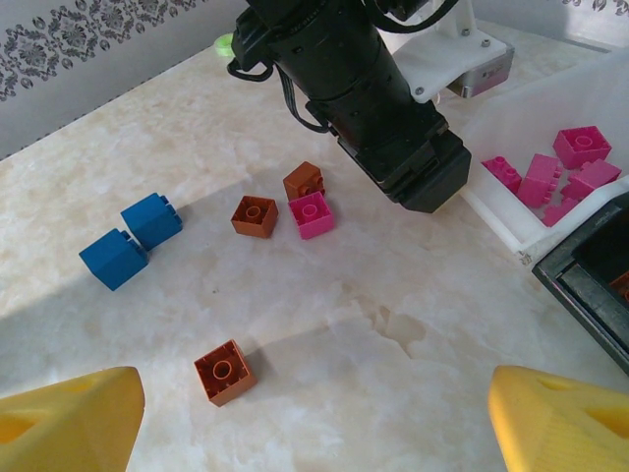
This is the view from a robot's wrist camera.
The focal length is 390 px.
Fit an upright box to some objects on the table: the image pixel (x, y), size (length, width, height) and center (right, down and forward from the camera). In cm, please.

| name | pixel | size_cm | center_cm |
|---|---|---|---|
| blue toy brick | [115, 258] | [4.3, 3.1, 3.3] | [-17.6, 2.2, 34.6] |
| blue toy brick | [152, 220] | [4.2, 3.2, 3.2] | [-15.1, -1.2, 36.8] |

